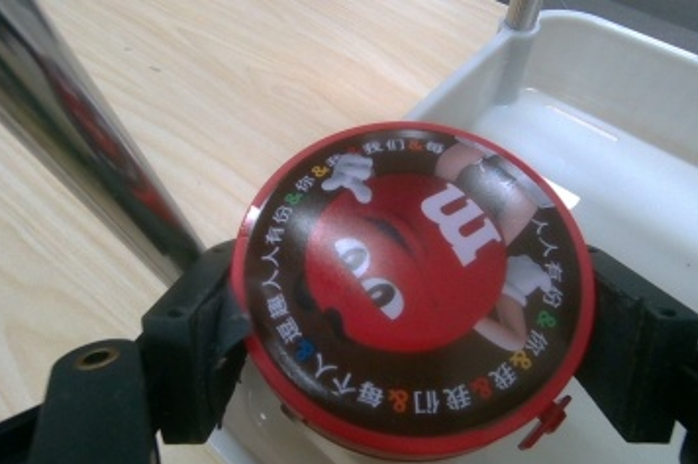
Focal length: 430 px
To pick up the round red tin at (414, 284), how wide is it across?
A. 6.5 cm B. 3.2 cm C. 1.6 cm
A
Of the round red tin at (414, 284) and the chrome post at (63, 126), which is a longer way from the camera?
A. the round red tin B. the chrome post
A
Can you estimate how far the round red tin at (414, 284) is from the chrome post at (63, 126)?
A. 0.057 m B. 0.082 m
A
